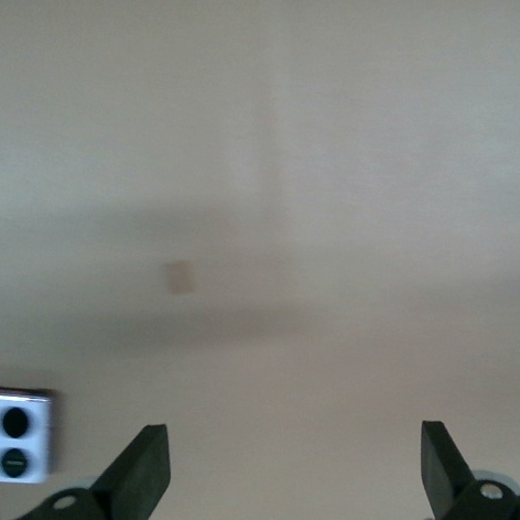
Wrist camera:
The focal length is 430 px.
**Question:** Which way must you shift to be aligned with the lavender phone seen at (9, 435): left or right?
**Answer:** Left

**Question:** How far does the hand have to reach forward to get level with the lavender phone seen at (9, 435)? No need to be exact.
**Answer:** 8 in

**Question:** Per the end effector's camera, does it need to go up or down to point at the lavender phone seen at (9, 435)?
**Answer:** Down

